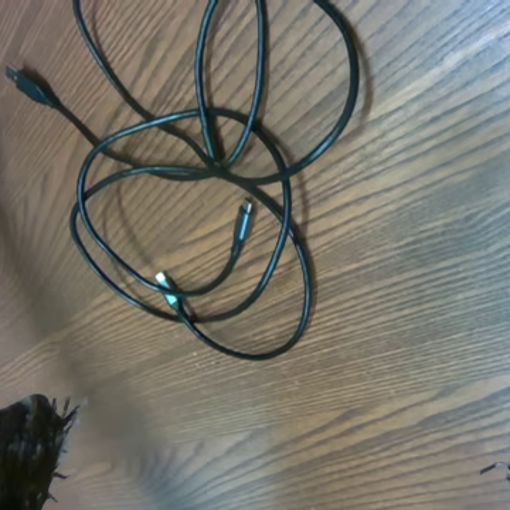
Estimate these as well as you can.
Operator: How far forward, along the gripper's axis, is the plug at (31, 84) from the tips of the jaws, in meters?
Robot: 0.308 m
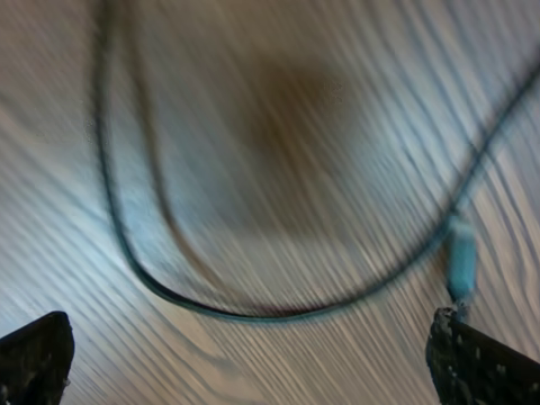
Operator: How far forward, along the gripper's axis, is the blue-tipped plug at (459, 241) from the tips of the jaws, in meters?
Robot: 0.067 m
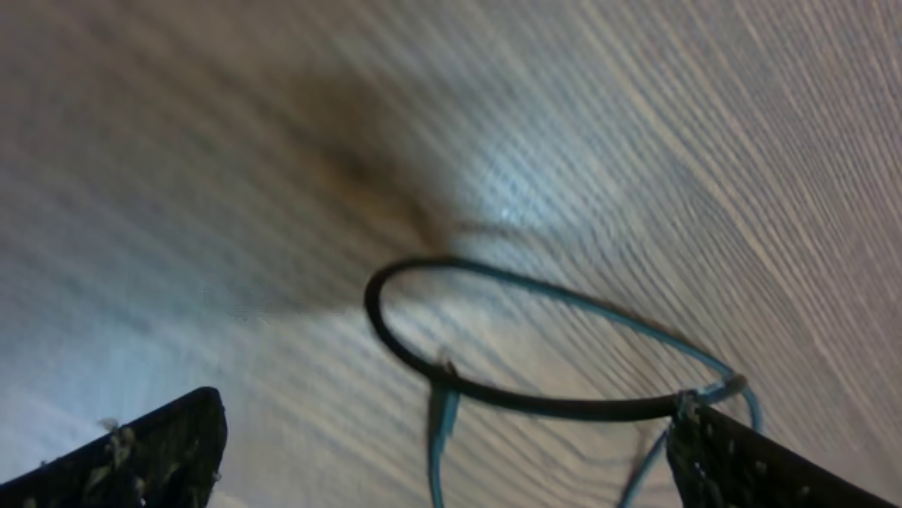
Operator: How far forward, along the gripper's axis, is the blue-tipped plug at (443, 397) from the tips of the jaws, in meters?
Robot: 0.066 m
